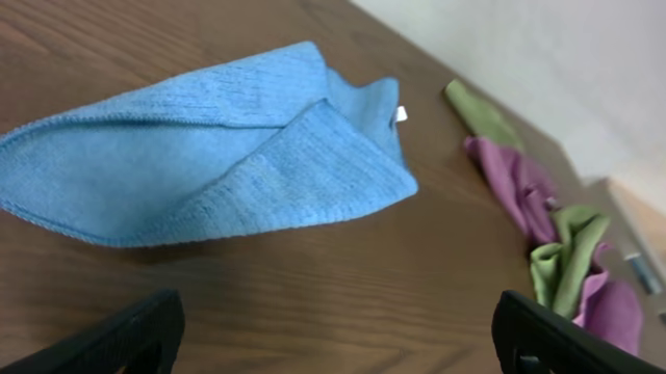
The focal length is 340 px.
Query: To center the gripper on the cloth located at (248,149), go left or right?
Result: left
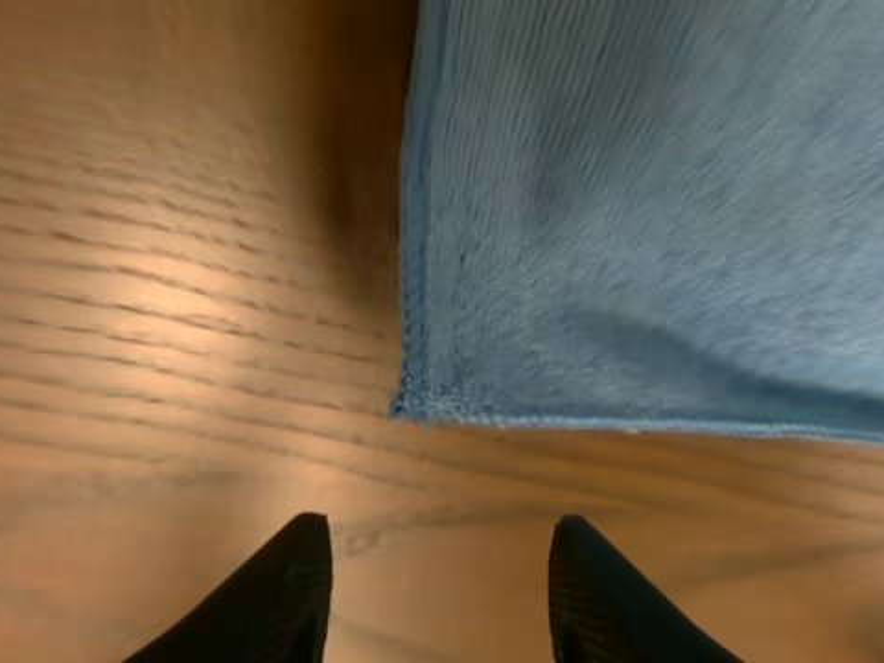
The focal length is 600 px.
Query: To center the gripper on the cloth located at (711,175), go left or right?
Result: right
